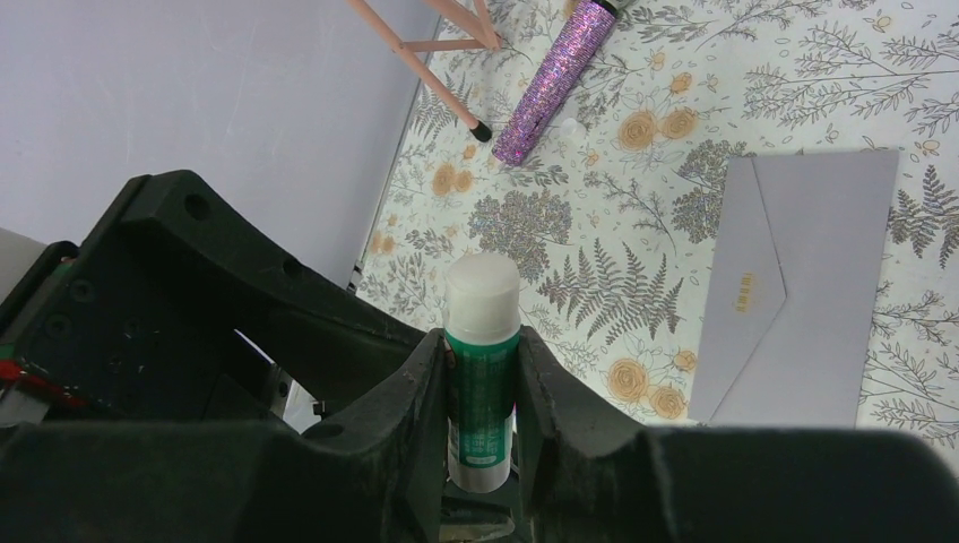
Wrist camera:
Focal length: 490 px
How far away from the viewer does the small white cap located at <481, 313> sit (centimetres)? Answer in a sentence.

The camera sees the small white cap located at <481, 313> at a depth of 11.2 centimetres.

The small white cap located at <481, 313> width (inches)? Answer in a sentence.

The estimated width of the small white cap located at <481, 313> is 0.7 inches.

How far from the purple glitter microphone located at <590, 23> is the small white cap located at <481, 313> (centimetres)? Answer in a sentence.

The direct distance between the small white cap located at <481, 313> and the purple glitter microphone located at <590, 23> works out to 46.6 centimetres.

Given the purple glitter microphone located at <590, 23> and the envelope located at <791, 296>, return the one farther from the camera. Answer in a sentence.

Ranking the purple glitter microphone located at <590, 23> and the envelope located at <791, 296> by depth, the farther comes out as the purple glitter microphone.

